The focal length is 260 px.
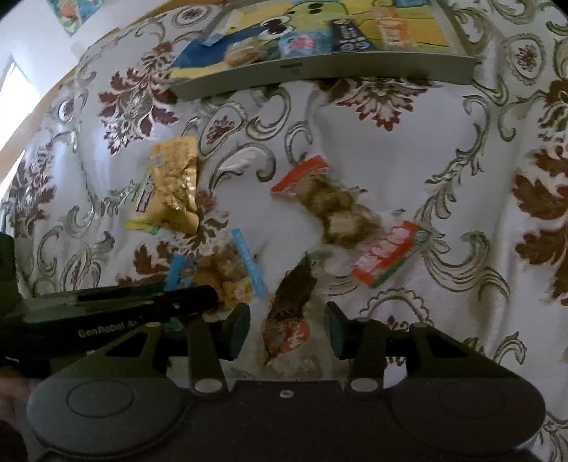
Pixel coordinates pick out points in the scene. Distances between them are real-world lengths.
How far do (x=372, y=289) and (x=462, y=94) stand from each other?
20.0cm

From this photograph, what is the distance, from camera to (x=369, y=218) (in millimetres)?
211

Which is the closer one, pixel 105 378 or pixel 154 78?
pixel 105 378

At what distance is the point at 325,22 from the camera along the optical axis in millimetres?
274

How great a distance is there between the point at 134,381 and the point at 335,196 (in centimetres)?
20.3

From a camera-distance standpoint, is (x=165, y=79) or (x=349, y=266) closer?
(x=349, y=266)

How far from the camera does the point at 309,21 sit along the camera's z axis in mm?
284

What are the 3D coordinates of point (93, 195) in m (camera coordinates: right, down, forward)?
(-0.269, -0.069, 0.293)

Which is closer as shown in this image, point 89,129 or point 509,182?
point 509,182

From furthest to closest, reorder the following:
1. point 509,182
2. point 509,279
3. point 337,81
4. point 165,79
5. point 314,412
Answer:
point 165,79 → point 337,81 → point 509,182 → point 509,279 → point 314,412

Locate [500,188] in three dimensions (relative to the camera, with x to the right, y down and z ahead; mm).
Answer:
(174, -47, 161)

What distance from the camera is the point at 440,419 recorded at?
1.56 inches

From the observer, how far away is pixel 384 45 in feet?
0.608

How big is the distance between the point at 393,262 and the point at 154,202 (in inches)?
9.72

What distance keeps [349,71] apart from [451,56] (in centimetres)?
10.4

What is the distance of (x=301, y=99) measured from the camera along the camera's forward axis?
0.782 feet

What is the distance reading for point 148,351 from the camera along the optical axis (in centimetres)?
6.7

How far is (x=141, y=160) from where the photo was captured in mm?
313

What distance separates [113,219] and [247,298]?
228 millimetres

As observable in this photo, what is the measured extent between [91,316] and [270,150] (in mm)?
205

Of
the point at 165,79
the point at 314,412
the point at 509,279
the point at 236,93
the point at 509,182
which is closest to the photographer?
the point at 314,412

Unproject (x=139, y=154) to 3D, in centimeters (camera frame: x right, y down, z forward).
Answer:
(-20.6, -12.7, 31.4)

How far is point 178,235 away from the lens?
0.911ft
